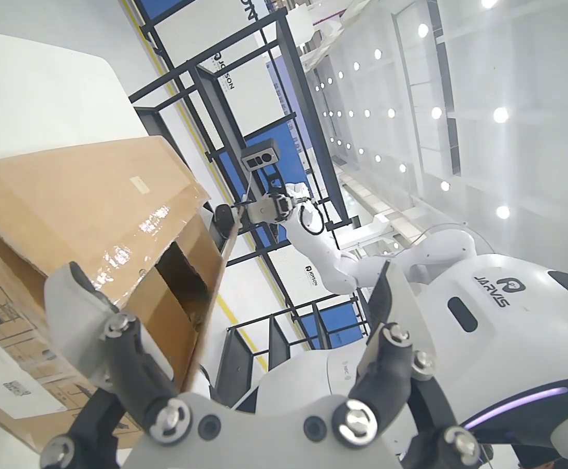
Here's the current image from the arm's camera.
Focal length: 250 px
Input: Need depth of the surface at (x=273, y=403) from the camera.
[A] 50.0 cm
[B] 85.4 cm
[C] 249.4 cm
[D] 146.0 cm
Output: [A]
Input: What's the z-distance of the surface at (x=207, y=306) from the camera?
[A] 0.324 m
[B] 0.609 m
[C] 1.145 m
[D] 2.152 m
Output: [A]
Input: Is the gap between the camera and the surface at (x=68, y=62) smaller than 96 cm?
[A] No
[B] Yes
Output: [B]
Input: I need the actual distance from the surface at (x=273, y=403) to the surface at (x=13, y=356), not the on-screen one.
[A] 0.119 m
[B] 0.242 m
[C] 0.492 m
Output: [C]
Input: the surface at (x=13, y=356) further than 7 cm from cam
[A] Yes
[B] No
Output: [A]
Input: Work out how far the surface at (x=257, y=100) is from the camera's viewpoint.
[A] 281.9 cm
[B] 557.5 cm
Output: [A]
